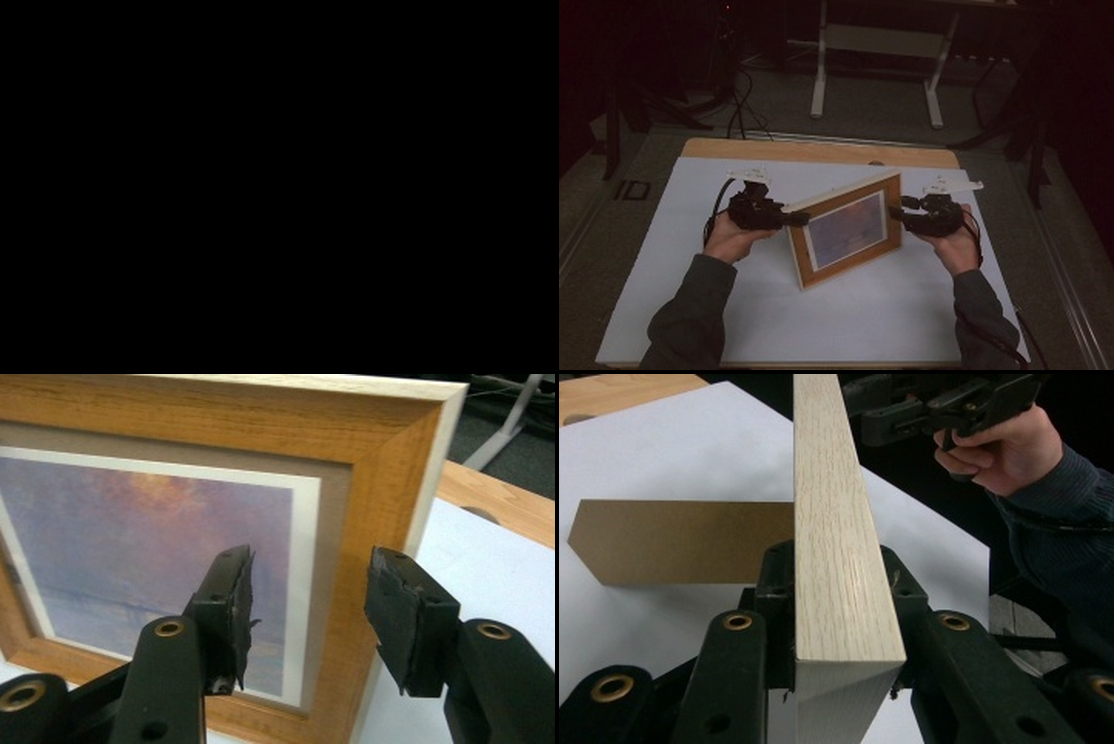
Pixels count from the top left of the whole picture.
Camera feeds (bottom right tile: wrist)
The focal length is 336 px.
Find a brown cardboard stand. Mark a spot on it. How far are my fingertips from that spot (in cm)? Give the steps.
Where the fingertips would meet: at (823, 581), depth ≈ 11.4 cm
Brown cardboard stand: at (677, 540), depth ≈ 22.9 cm
Forward = object depth - fingertip depth = 22.9 - 11.4 = 11.5 cm
Right of the fingertips ≈ -9.0 cm
Down from the fingertips ≈ -2.0 cm
Straight-line distance = √(forward² + right² + down²) = √(11.5² + (-9.0)² + (-2.0)²) = 14.7 cm
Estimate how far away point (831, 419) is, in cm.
14.6
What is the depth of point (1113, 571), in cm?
30.1
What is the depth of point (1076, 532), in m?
0.311
